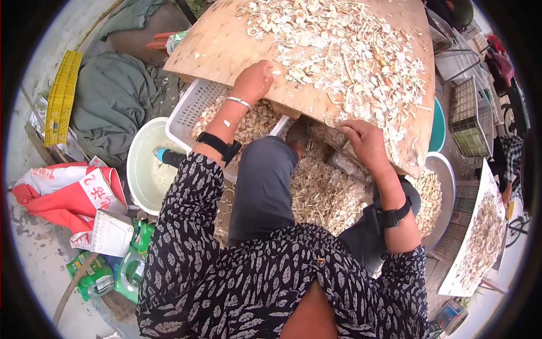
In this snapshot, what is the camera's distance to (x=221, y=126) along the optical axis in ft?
0.984

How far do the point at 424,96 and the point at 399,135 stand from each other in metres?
0.206

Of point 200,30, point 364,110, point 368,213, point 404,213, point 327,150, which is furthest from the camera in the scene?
point 327,150

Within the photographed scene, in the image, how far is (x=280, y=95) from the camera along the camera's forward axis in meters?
0.392

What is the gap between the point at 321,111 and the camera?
1.255 feet

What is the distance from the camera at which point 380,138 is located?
0.901 ft

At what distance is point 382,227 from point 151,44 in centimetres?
106.8

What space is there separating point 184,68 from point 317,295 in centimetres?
63.4

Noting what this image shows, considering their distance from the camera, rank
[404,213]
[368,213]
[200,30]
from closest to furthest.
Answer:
[404,213], [368,213], [200,30]

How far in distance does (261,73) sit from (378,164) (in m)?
0.292

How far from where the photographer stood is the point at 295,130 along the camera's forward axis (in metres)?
0.793

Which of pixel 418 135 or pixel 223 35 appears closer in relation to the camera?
pixel 418 135

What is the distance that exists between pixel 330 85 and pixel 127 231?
99.2 cm

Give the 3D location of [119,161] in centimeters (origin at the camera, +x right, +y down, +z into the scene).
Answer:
(-88.5, -6.7, 72.0)

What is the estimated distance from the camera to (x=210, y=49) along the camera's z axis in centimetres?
40.9

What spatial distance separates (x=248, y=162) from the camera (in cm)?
36.8

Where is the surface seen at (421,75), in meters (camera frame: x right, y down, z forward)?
(0.501, -0.327, 0.340)

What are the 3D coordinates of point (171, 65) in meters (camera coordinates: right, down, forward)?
(-0.330, -0.355, 0.419)

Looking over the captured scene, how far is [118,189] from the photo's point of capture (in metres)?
0.650

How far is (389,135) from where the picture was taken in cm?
36.4

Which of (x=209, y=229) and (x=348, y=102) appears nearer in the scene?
(x=209, y=229)

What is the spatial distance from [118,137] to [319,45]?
1.018m

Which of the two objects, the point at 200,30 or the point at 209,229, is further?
the point at 200,30
